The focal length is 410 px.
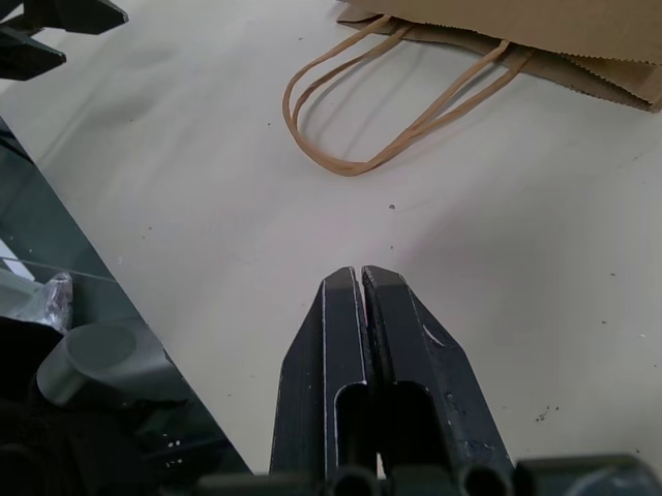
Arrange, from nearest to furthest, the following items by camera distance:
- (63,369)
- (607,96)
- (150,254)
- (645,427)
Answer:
(645,427), (607,96), (150,254), (63,369)

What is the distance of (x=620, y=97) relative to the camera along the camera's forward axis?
15.9cm

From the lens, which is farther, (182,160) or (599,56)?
(182,160)

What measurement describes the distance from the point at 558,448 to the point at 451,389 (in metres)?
0.084

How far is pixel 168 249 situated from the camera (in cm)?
22.4

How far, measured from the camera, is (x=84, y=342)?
0.385 m

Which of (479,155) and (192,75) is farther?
(192,75)

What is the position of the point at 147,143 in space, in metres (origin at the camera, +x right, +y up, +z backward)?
(-0.123, 0.073, -0.279)

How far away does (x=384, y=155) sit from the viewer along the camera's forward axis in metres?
0.190

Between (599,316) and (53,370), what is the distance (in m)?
0.423

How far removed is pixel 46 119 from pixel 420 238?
36.3 cm

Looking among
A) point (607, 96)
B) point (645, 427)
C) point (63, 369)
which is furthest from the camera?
point (63, 369)

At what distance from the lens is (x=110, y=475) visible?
1.036ft

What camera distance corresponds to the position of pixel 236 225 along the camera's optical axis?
0.688 ft

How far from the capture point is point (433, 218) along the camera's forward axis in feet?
0.546

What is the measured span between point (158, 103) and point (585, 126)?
27.1 cm

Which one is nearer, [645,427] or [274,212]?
[645,427]

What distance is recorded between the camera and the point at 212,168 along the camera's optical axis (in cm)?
23.8

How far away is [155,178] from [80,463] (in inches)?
9.40

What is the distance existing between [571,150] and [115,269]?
0.234m

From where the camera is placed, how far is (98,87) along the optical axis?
1.142ft

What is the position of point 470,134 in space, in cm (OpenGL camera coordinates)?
(6.3, 5.0, -17.8)

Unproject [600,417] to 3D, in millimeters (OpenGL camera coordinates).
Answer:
(81, -50, -119)
